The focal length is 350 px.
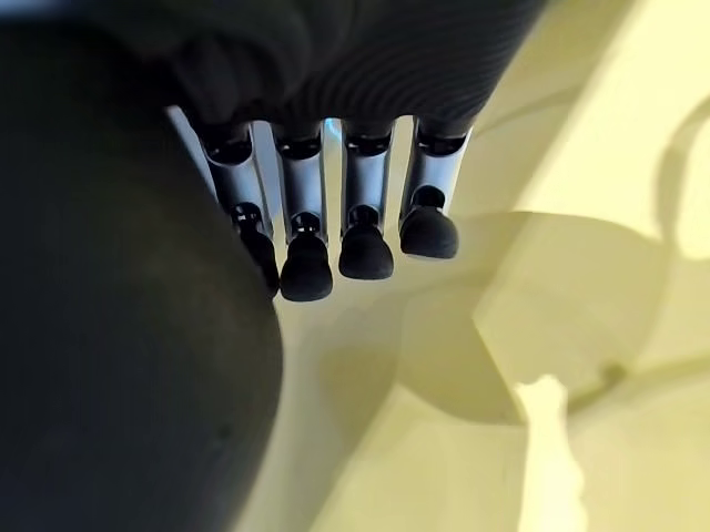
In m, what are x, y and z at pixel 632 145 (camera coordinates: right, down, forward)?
(0.161, -0.075, 0.191)

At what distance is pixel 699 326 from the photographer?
0.170 m

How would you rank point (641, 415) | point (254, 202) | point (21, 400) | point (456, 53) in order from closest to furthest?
point (21, 400) < point (456, 53) < point (254, 202) < point (641, 415)

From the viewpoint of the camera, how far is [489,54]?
2.58 inches

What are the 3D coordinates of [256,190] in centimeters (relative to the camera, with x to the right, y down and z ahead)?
(-2.7, -3.1, 11.7)

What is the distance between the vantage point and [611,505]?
6.63 inches

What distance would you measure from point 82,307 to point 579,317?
22.1 centimetres

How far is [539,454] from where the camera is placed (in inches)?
7.33

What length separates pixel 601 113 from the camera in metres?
0.198

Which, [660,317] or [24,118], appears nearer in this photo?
[24,118]

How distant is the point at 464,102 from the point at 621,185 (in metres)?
0.172

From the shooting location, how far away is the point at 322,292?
125mm

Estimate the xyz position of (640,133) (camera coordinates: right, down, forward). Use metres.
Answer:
(0.165, -0.082, 0.190)

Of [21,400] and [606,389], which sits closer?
[21,400]

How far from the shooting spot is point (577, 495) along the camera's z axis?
0.176m

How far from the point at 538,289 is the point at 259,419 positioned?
0.616 feet

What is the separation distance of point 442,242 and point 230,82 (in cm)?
8.2

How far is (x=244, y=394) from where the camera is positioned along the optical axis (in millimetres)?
67

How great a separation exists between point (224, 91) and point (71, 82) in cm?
2.4

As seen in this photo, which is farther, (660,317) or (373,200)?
(660,317)

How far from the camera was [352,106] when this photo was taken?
2.94 inches

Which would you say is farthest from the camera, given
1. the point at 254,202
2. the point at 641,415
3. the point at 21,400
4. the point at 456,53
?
the point at 641,415

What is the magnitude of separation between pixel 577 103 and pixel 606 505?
216mm
